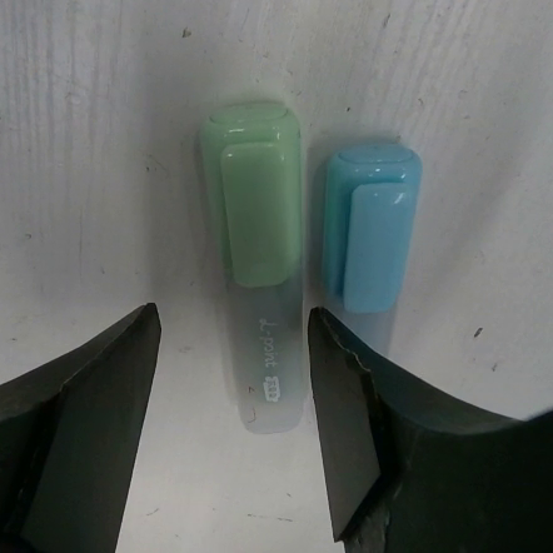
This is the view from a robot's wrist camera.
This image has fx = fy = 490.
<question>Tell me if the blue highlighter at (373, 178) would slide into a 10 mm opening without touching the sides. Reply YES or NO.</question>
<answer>NO</answer>
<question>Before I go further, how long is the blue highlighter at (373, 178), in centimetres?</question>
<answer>4.7 cm</answer>
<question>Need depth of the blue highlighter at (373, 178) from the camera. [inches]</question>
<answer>4.6 in</answer>
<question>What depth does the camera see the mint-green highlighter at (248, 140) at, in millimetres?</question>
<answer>110 mm</answer>
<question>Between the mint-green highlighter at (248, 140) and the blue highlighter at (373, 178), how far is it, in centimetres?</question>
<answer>3.2 cm</answer>
